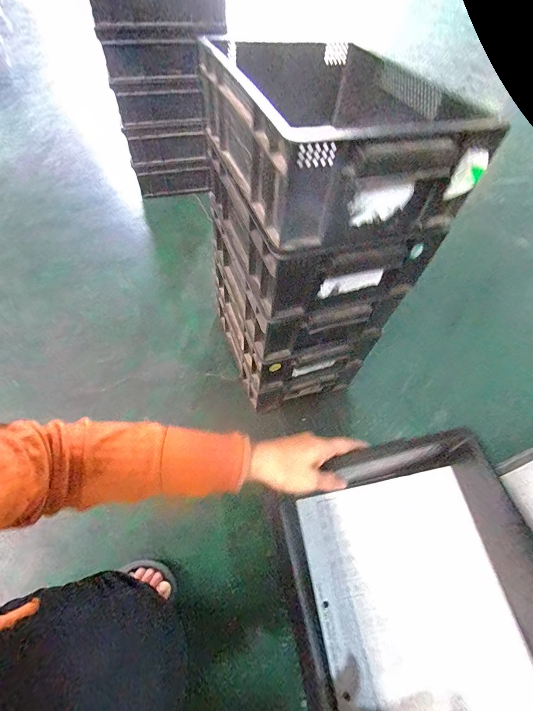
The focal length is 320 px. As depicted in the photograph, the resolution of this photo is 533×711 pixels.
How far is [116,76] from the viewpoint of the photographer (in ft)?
2.996

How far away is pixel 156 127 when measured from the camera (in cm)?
103.2

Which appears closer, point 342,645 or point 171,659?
point 342,645

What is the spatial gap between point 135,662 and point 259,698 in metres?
0.198

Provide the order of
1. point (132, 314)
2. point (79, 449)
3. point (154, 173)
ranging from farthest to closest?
point (154, 173)
point (132, 314)
point (79, 449)

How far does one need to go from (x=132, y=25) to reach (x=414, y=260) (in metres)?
1.003

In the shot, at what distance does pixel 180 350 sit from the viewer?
2.667 feet

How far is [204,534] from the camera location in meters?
0.601

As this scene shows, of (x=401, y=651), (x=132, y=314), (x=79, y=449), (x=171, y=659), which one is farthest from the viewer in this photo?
(x=132, y=314)

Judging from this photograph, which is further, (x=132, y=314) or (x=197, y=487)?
(x=132, y=314)

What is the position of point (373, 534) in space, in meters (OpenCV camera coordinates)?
(0.139, 0.231, 0.418)

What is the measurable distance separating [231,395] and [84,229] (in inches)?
31.03

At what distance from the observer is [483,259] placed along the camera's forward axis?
1.066m

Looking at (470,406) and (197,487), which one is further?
(470,406)

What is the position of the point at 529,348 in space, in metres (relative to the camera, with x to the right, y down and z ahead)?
(0.707, -0.020, 0.871)

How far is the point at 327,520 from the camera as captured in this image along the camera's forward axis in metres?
0.434

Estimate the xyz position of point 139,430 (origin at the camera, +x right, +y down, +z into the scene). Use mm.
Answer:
(-126, 75, 321)

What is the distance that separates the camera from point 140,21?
85.2 cm

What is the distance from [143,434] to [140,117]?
109.7cm

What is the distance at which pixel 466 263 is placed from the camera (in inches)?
40.53

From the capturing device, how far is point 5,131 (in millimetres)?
1380

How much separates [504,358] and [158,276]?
984mm

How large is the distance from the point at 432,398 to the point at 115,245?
3.349ft
